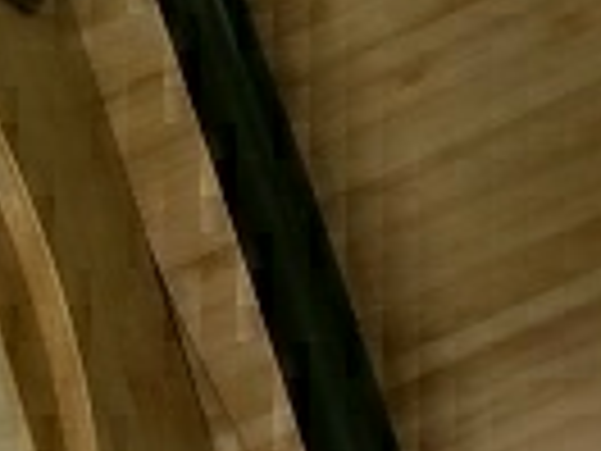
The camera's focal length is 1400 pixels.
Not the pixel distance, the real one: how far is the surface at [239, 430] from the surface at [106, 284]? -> About 61 mm apart.
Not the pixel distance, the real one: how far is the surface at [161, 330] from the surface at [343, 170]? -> About 70 mm apart.
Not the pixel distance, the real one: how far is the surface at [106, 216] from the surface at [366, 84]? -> About 85 mm apart.
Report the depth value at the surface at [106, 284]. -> Depth: 388 mm.
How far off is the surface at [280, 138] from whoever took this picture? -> It's roughly 366 mm from the lens.
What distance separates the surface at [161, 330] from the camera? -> 415 mm or so.
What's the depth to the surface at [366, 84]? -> Somewhere near 429 mm.
